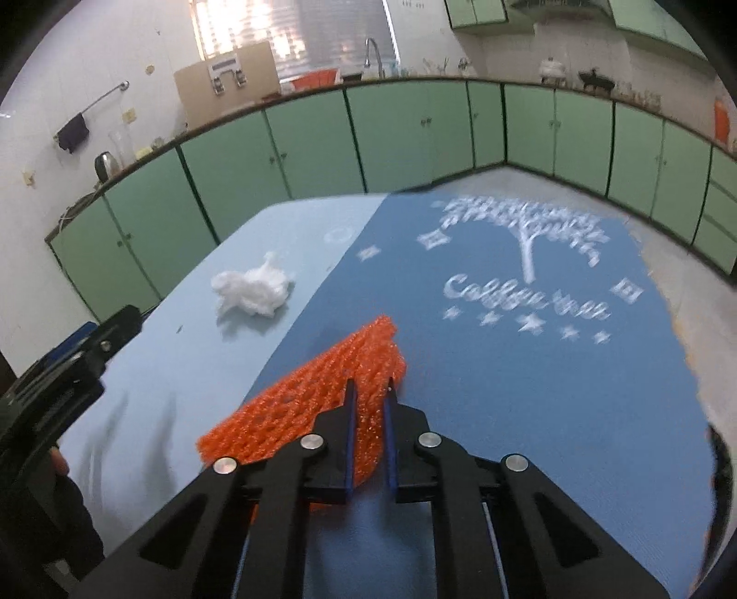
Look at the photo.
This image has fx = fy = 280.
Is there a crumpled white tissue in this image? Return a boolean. true
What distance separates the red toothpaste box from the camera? I don't see a red toothpaste box.
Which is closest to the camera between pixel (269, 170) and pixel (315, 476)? Going with pixel (315, 476).
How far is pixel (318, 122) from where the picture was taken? That's 1.193 metres.
